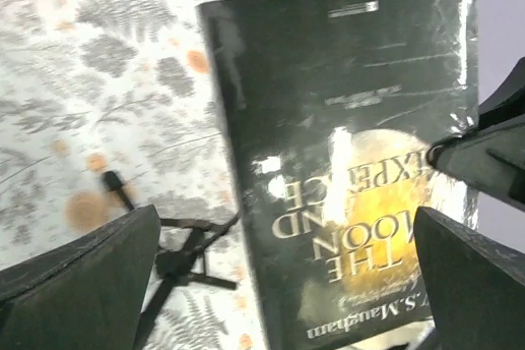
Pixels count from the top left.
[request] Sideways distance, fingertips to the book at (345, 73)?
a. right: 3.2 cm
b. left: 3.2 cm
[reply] a
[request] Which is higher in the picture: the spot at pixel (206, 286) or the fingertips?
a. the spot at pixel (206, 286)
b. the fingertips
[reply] b
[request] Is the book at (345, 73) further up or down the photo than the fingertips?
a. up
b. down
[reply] a
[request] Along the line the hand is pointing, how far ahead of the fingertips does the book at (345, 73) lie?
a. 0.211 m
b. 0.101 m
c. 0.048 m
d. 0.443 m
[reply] b
